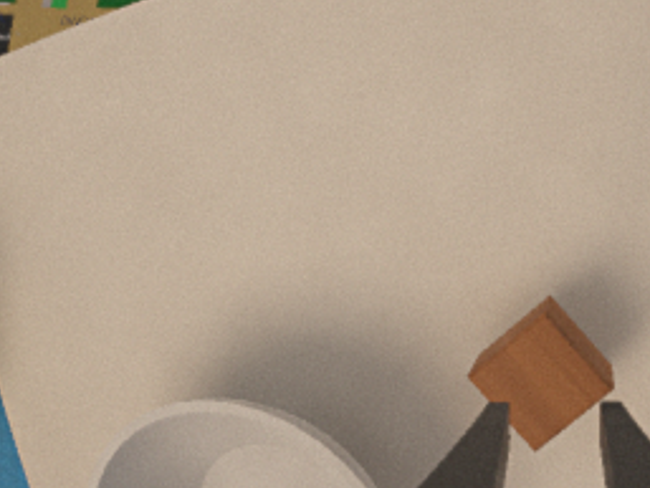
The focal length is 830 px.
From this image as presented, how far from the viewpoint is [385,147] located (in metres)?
0.233

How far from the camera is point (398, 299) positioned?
9.31 inches

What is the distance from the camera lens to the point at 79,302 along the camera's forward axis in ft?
0.886

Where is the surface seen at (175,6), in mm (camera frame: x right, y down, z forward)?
(-48, -72, 249)

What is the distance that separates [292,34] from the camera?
239 mm

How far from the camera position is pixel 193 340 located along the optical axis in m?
0.258

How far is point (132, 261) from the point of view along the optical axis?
0.859ft

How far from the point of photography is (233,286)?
0.252 meters

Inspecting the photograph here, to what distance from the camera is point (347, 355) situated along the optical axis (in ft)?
0.797
